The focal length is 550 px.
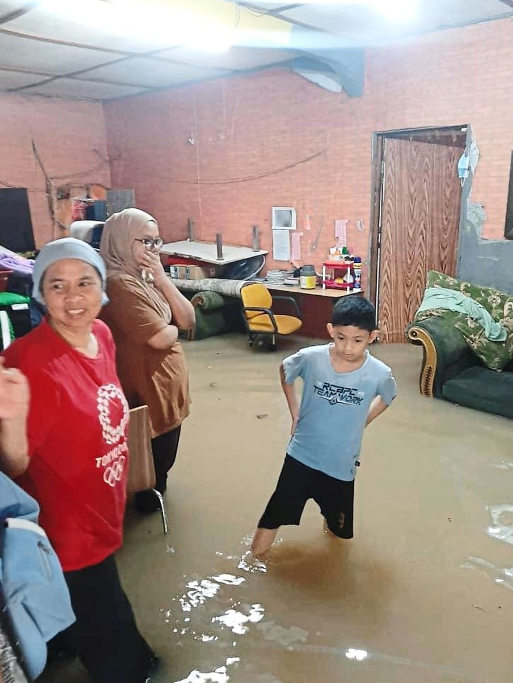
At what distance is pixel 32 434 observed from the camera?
1.33 m

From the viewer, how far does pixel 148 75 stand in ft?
20.8

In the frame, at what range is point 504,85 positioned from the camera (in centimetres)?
458

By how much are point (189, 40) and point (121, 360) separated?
141 inches

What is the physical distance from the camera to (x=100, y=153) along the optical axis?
27.0 feet

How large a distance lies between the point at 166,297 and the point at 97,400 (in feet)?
3.44

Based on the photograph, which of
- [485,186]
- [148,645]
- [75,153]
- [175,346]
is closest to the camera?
[148,645]

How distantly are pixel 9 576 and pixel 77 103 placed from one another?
8068 mm

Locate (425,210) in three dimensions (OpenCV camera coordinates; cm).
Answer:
(180, -139, 584)

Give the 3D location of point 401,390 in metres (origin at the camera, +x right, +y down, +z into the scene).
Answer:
(1.20, 0.40, 4.50)

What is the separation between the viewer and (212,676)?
6.08ft

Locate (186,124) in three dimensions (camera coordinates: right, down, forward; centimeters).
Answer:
(-91, -282, 712)

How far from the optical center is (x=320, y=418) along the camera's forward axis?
2.12 m

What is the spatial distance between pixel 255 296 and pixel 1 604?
486 centimetres

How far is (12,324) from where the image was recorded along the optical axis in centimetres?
290

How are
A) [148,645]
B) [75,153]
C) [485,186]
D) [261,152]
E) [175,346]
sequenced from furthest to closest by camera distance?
1. [75,153]
2. [261,152]
3. [485,186]
4. [175,346]
5. [148,645]

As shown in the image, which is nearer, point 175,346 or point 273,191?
point 175,346

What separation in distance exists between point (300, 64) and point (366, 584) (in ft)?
16.6

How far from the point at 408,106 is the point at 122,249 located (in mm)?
3932

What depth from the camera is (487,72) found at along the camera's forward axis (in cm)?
465

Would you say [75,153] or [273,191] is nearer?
[273,191]

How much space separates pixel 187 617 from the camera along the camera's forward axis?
213 cm
